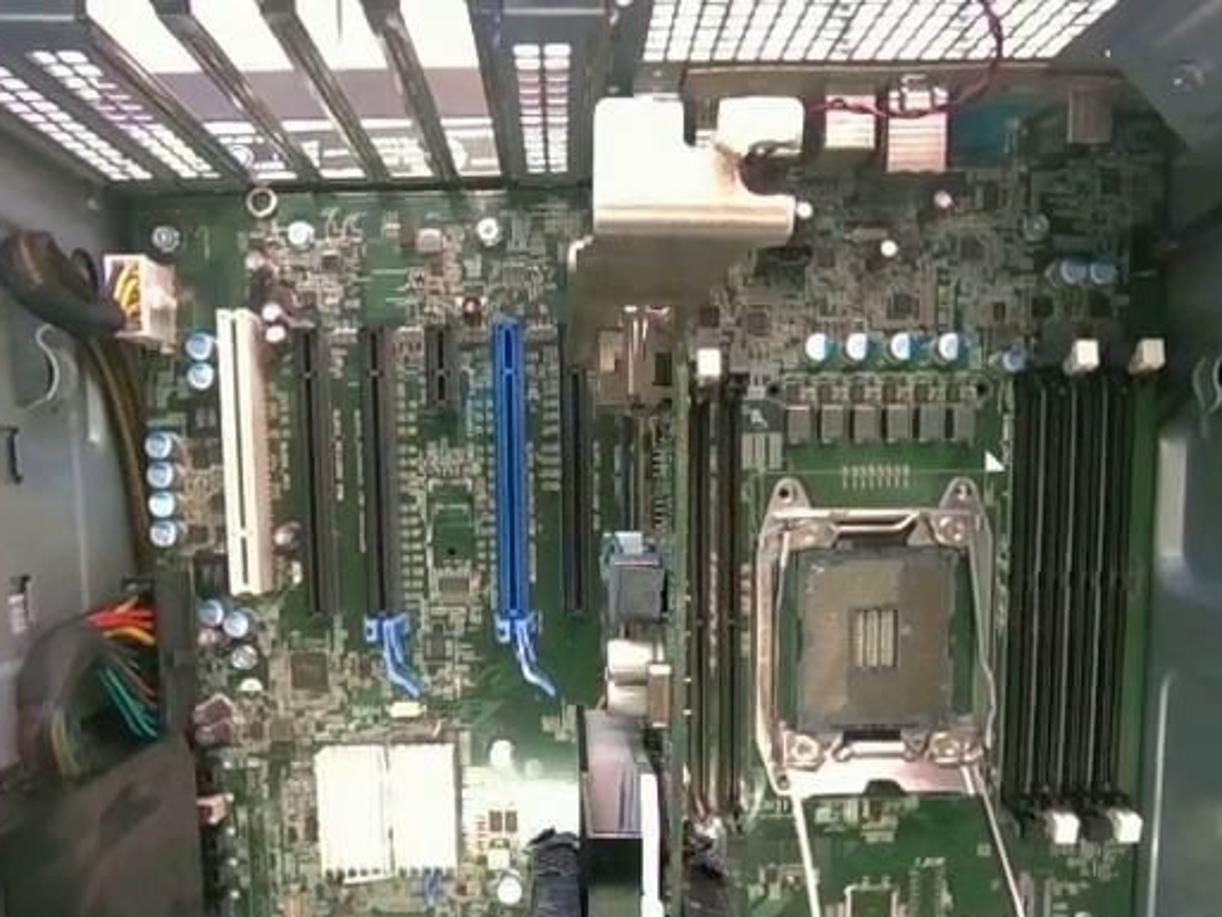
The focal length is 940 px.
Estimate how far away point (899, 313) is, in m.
0.292
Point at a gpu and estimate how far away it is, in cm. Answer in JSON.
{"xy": [618, 858], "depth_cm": 12.8}
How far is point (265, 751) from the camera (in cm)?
30.5
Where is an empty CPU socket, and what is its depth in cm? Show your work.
Location: (875, 634)
Edges: (873, 508), (873, 780)
Span in pixels = 780 - 508 = 272 px
Real span ≈ 8.6 cm
Distance = focal length × real span / span in pixels = 940 × 8.6 / 272 = 29.7 cm
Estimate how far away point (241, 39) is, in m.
0.194
